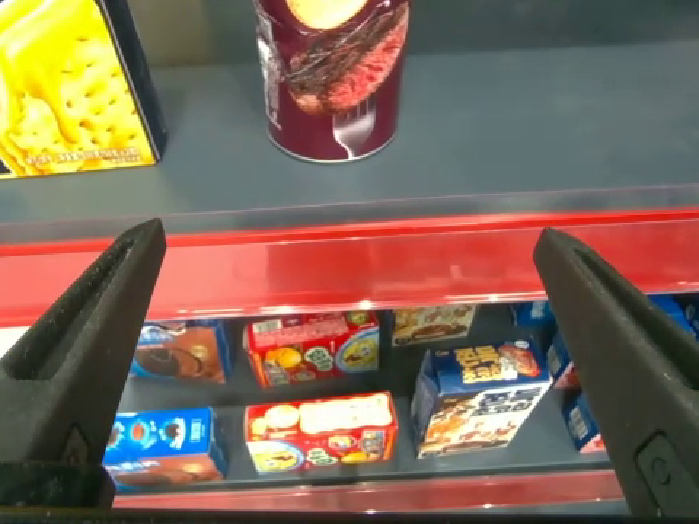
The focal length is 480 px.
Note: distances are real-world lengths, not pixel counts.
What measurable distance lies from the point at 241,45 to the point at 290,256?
0.17m

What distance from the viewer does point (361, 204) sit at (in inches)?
8.28

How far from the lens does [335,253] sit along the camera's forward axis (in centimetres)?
20.6

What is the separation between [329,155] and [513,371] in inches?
11.79

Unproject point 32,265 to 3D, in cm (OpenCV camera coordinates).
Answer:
(-13.8, 0.2, 19.7)

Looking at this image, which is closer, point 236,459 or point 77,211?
point 77,211

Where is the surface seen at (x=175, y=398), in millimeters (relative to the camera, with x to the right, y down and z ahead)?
(-210, 164, 557)

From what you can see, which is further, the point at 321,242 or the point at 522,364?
the point at 522,364

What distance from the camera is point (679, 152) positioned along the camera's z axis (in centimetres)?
23.9

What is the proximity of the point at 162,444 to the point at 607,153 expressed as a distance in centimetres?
42.9

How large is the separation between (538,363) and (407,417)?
16.4cm

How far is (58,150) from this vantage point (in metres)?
0.21

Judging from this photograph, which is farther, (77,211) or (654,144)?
(654,144)

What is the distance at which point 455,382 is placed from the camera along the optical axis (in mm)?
424

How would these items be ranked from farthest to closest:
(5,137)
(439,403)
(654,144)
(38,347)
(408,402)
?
(408,402)
(439,403)
(654,144)
(5,137)
(38,347)

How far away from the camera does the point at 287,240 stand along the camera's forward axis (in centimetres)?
20.3

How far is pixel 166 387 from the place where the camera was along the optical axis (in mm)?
563

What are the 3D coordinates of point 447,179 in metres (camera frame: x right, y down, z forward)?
(0.044, -0.037, 0.222)

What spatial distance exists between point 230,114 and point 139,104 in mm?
57

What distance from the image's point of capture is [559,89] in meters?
0.27

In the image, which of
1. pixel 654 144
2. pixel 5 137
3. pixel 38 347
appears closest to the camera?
pixel 38 347

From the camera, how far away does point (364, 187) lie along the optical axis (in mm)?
216
